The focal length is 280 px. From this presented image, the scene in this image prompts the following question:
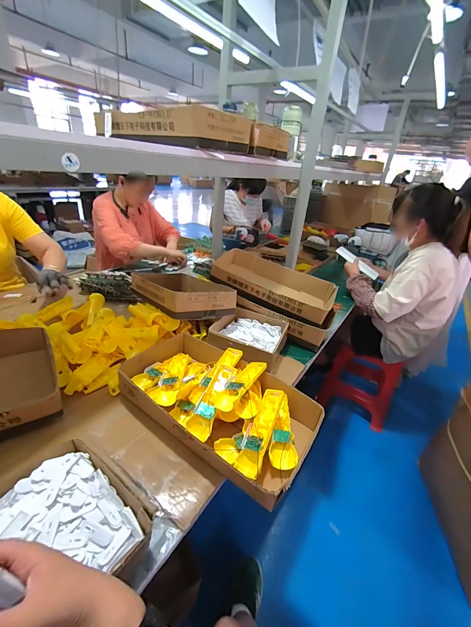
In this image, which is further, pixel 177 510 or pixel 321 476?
pixel 321 476

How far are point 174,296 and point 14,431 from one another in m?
0.429

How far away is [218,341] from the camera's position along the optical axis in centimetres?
80.7

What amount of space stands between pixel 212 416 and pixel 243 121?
72.7 centimetres

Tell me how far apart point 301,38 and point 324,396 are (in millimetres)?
1693

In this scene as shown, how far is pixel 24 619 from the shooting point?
223mm

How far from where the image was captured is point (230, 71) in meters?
1.174

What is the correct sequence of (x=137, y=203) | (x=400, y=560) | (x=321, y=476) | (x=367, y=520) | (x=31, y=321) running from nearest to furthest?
(x=31, y=321) < (x=400, y=560) < (x=367, y=520) < (x=321, y=476) < (x=137, y=203)

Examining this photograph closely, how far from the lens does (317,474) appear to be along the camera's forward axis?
4.237 ft

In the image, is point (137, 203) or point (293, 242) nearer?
point (293, 242)

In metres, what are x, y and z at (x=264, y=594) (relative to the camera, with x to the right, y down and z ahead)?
(0.098, 0.940, 0.929)

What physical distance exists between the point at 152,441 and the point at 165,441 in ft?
0.086

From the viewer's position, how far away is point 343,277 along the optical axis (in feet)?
5.343

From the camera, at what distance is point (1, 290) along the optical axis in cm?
105.9

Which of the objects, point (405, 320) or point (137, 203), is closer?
point (405, 320)

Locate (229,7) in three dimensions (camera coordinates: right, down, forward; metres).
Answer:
(-0.024, -1.175, 1.065)

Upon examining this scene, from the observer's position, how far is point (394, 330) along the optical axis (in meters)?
1.231

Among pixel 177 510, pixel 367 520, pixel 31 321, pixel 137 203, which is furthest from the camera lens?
pixel 137 203

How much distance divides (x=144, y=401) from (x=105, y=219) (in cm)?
117.4

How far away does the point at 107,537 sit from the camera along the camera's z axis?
15.16 inches

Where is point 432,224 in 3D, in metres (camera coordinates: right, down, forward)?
(0.811, -0.367, 1.145)

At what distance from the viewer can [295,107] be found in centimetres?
104.1

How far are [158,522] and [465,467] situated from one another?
1134mm
